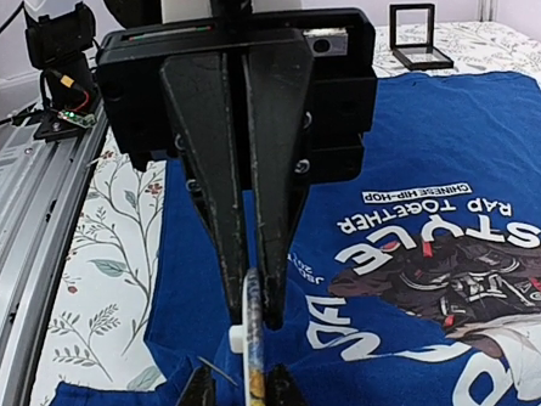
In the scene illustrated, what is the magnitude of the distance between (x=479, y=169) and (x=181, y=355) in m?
0.282

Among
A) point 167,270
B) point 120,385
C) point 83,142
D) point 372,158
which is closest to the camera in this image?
point 120,385

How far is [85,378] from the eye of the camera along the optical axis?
213mm

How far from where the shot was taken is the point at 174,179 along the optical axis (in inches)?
14.05

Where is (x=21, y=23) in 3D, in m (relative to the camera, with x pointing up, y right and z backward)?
(0.320, -0.449, -0.605)

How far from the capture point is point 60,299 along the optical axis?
260mm

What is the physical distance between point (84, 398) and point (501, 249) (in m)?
0.282

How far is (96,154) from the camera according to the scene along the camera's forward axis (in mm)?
410

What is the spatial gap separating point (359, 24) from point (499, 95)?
0.396m

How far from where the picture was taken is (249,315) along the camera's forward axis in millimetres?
91

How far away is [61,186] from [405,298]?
32.0 cm

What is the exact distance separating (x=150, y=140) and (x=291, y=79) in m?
0.063

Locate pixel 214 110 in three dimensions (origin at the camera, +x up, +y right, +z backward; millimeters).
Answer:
(26, -15, -111)

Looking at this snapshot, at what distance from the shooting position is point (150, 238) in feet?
0.998

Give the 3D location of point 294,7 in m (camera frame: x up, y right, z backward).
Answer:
(0.072, 0.010, -0.142)

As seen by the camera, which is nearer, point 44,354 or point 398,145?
point 44,354

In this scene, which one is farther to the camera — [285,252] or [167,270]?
[167,270]

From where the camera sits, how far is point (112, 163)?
392mm

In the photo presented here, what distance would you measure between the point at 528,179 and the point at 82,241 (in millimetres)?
380

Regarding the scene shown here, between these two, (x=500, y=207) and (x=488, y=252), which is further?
(x=500, y=207)

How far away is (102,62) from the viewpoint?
121 millimetres

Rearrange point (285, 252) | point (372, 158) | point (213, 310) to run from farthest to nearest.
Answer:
1. point (372, 158)
2. point (213, 310)
3. point (285, 252)

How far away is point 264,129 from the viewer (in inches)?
4.32
